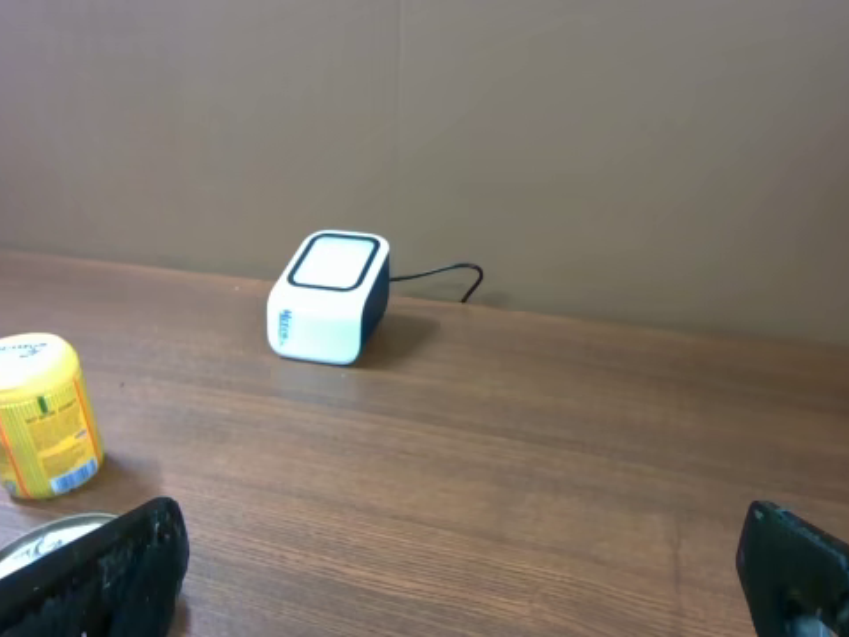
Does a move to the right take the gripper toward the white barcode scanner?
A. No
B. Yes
A.
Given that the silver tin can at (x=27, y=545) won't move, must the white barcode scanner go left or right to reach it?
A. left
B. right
A.
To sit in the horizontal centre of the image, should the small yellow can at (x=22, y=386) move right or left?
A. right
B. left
A.
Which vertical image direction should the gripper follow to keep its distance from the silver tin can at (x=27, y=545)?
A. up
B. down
A.
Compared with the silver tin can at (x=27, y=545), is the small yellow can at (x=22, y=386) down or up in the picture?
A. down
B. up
B.
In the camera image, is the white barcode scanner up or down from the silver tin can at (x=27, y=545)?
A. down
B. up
B.
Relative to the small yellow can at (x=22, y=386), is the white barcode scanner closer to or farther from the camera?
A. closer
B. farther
B.
